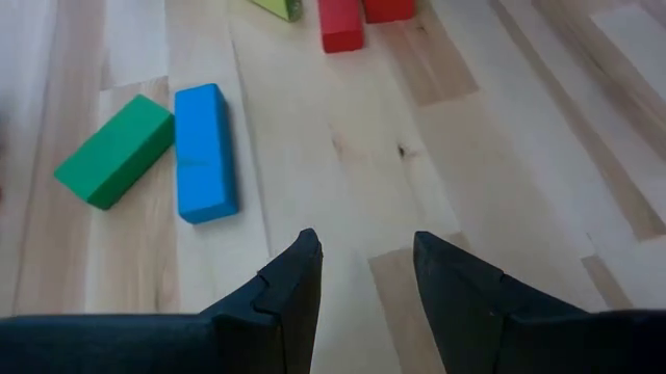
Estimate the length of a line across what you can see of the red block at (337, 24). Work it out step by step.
Actual size ≈ 2.5 cm
Opposite edges: (320, 27), (362, 22)
Size in the image = √((362 - 320)² + (27 - 22)²) = 42 px
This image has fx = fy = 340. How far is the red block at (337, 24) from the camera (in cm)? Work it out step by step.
Distance from the camera = focal length · actual size / size in the image = 340 · 2.5 / 42 = 20.2 cm
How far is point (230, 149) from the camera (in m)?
0.18
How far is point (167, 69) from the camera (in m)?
0.21
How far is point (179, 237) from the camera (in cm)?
16.4
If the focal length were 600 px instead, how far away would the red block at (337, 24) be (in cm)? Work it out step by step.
Distance from the camera = focal length · actual size / size in the image = 600 · 2.5 / 42 = 35.7 cm
